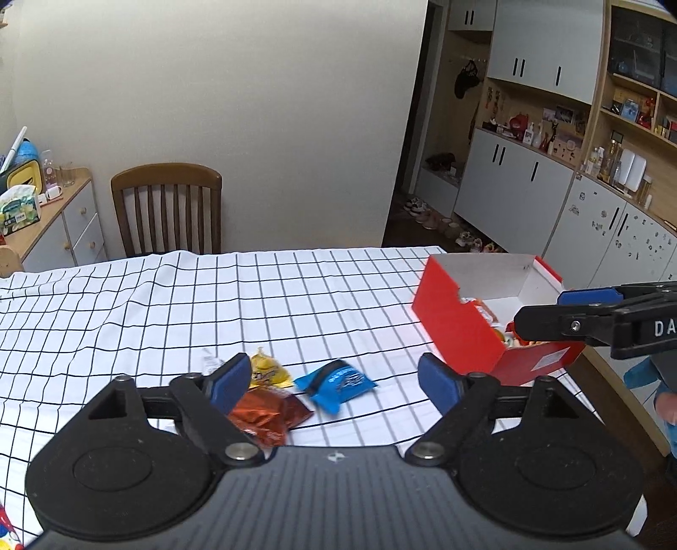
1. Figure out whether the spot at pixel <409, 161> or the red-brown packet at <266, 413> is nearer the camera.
The red-brown packet at <266, 413>
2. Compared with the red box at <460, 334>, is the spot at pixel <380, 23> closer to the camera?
No
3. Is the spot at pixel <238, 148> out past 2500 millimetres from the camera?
No
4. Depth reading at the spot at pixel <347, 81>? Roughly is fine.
1030 millimetres
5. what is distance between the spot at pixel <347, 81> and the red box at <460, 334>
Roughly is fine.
1052 millimetres
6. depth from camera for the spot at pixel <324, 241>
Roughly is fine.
1427 millimetres
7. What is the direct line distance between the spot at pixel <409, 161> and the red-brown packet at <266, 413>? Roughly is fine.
3177 millimetres
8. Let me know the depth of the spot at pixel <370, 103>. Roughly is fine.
1115 millimetres
